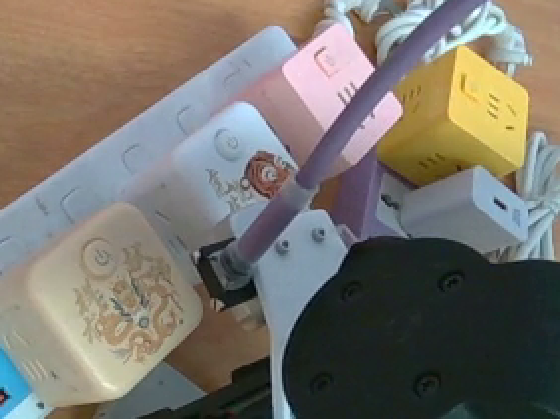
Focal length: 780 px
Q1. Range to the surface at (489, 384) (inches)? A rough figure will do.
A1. approx. 6 in

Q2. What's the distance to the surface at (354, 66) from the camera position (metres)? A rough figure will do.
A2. approx. 0.40 m

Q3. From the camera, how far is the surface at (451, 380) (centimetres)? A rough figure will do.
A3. approx. 16 cm

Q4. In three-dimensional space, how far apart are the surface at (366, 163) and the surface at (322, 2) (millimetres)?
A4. approx. 131 mm

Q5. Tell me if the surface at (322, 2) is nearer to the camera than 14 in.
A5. nope

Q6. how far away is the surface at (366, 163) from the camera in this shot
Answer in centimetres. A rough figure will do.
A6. approx. 48 cm

